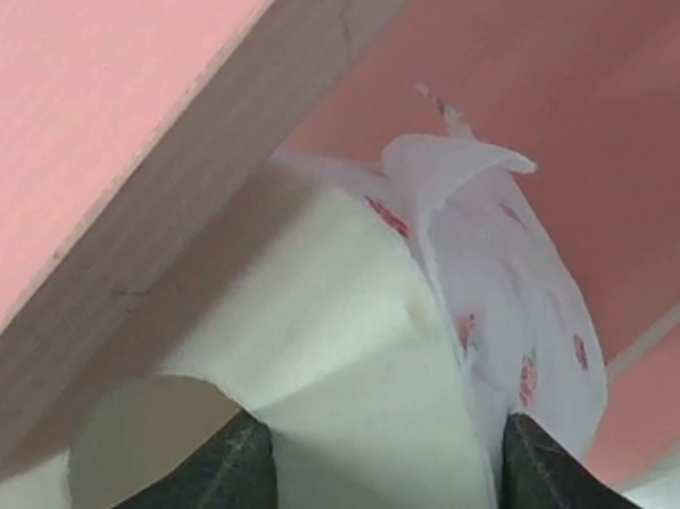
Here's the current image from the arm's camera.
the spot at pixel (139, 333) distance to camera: 14 centimeters
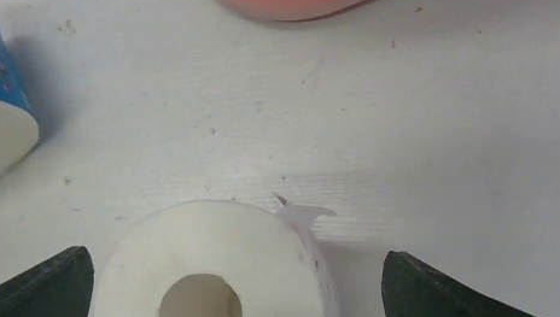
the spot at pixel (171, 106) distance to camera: 38 centimeters
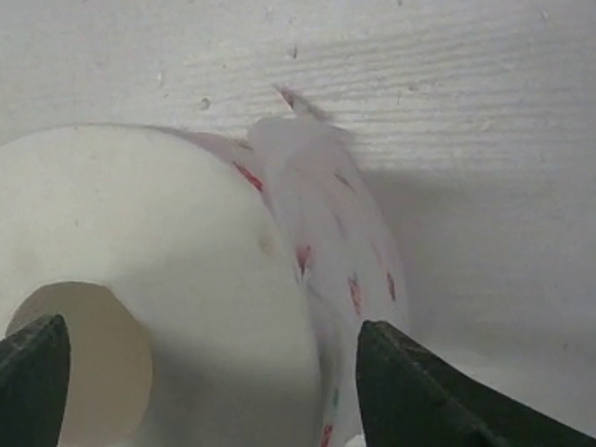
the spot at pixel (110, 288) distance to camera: 15 centimeters
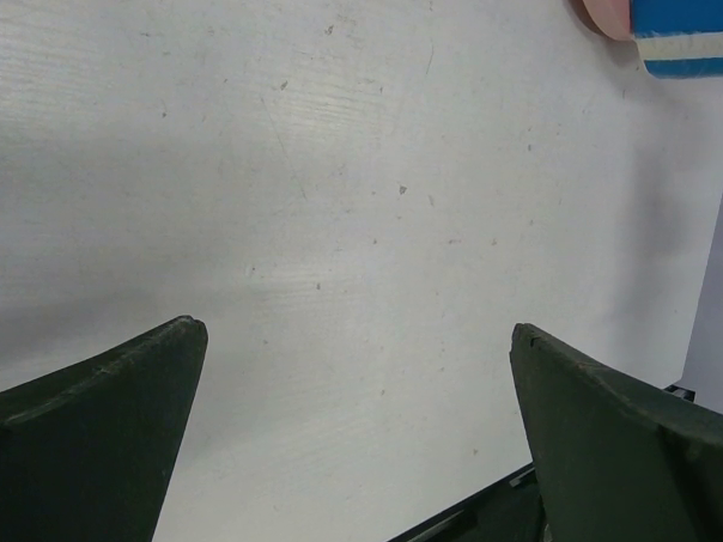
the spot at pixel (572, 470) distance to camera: 10 centimeters
